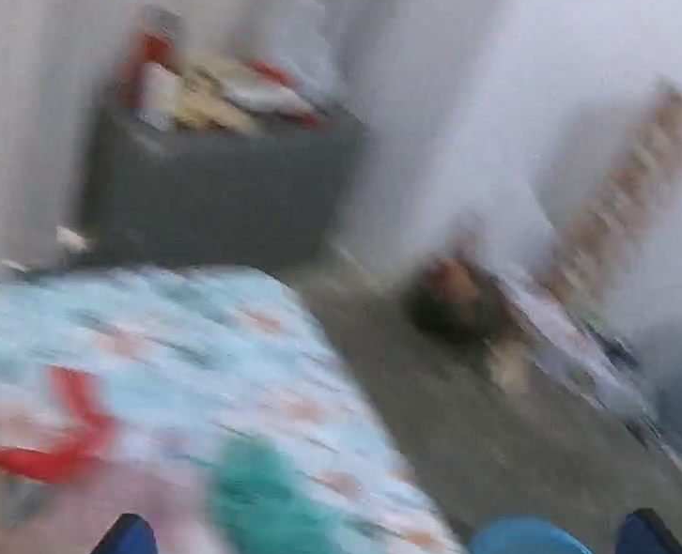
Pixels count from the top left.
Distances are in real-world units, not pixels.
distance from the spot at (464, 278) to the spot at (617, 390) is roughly 0.50 meters
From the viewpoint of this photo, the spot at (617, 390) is 1.34 meters away.
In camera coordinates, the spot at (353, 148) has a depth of 1.27 meters.
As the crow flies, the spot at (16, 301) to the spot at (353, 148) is 0.93 meters.
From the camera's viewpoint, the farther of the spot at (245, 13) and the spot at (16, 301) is the spot at (245, 13).
